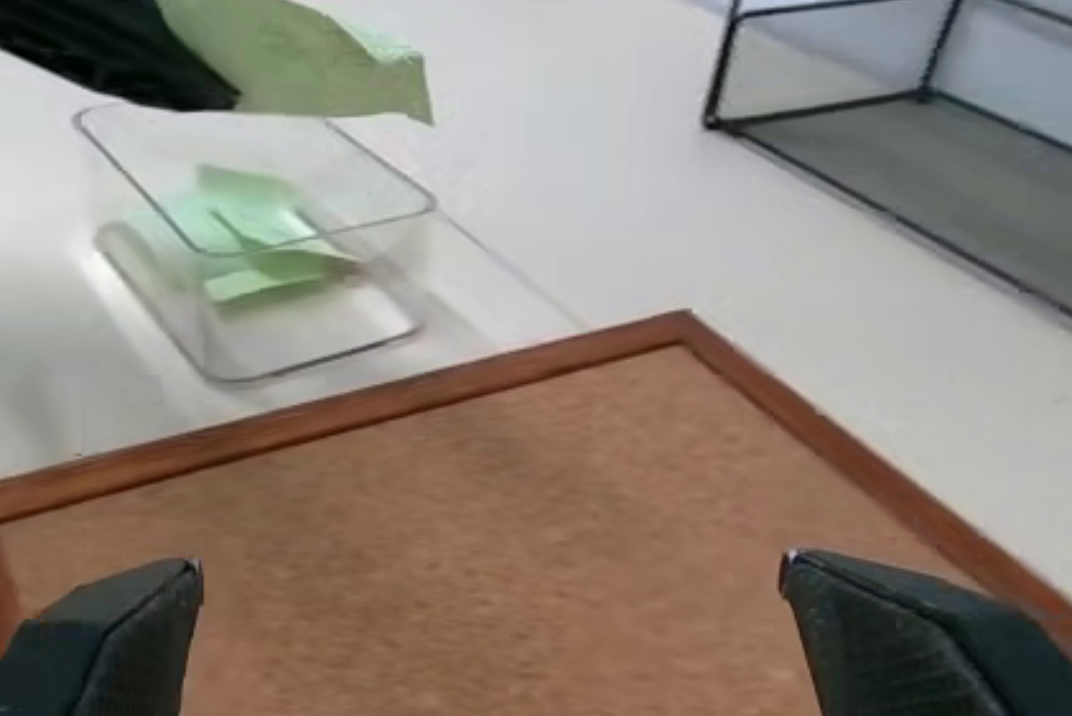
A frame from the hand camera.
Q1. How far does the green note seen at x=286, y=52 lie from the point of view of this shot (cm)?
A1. 28.3 cm

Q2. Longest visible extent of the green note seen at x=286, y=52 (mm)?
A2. 81 mm

